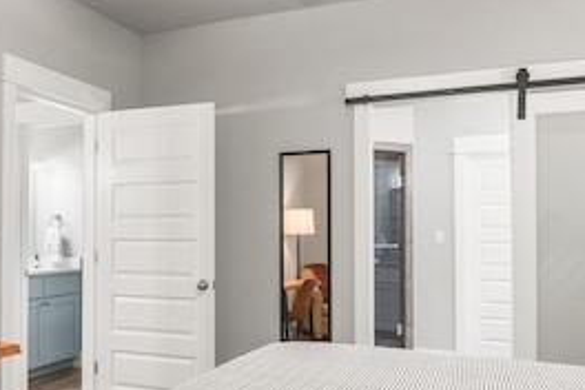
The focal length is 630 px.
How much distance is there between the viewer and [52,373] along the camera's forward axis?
16.2 feet

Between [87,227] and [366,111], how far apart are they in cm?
192

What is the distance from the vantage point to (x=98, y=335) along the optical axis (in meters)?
3.79

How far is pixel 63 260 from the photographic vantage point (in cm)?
525

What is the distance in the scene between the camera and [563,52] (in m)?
3.79

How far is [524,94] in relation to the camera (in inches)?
150

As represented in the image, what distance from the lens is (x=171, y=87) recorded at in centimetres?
443

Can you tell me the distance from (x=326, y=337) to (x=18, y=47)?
246cm

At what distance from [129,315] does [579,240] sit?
258 centimetres

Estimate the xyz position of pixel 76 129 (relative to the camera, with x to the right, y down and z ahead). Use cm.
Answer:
(-193, -58, 543)

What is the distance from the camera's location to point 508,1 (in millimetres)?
3892

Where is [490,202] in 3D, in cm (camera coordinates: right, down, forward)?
(161, 11, 574)

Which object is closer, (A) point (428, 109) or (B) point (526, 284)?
(B) point (526, 284)

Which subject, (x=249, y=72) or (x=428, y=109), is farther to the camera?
(x=428, y=109)

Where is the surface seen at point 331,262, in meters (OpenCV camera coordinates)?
(0.21, 0.44, 3.99)

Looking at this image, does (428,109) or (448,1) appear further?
(428,109)

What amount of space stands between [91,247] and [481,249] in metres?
3.41

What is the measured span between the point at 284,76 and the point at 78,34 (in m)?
1.32

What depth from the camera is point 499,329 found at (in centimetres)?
558

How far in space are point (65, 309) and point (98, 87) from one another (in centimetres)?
203

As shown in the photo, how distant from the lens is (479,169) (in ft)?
18.9
